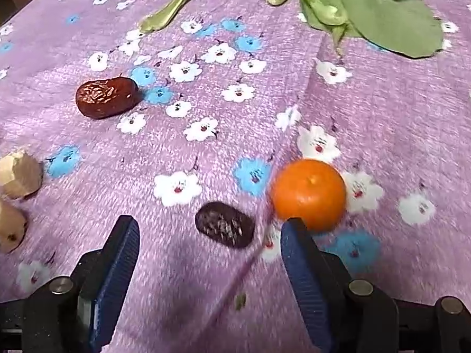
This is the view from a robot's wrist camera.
If the small dark date at (223,223) were put where the bigger date at (105,97) is and the bigger date at (105,97) where the small dark date at (223,223) is, would the bigger date at (105,97) be moving toward the camera?
1. no 2. yes
-> 2
Plotting raw top-origin pixel (x, y) centers on a standard y-up chart, which point sits nearer the chart's top, the bigger date at (105,97) or the small dark date at (223,223)?
1. the small dark date 2. the bigger date
-> 1
Poking the bigger date at (105,97) so it drifts toward the small dark date at (223,223): left or right side, as the camera sees it?
1. right 2. left
-> 2
If a caption for this image read 'the bigger date at (105,97) is on the left, the small dark date at (223,223) is on the right', would the caption contain an error?
1. yes 2. no
-> 2
